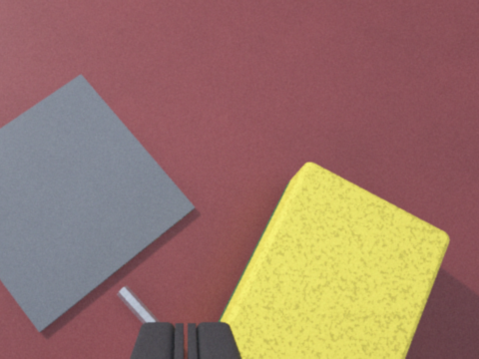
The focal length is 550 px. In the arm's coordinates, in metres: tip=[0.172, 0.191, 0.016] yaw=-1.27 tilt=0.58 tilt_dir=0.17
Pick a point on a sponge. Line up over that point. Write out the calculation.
Sponge: at (334, 275)
Going straight down, the gripper lands at: (169, 353)
Offset right in the image ≈ 0.059 m
Offset up in the image ≈ 0.027 m
Image right, in the arm's axes = (cos(yaw), sin(yaw)) = (cos(-1.27), sin(-1.27)) = (0.296, -0.955)
Image up, in the arm's axes = (-sin(yaw), cos(yaw)) = (0.955, 0.296)
Move = offset right × image right + offset up × image up = 0.059 × (0.296, -0.955) + 0.027 × (0.955, 0.296) = (0.043, -0.048) m
New position = tip + move = (0.172, 0.191) + (0.043, -0.048) = (0.215, 0.143) m
Distance to move = √(0.043² + (-0.048)²) = 0.064 m
Lined up before moving (within 0.02 m)? 0.064 ≥ 0.02, so no
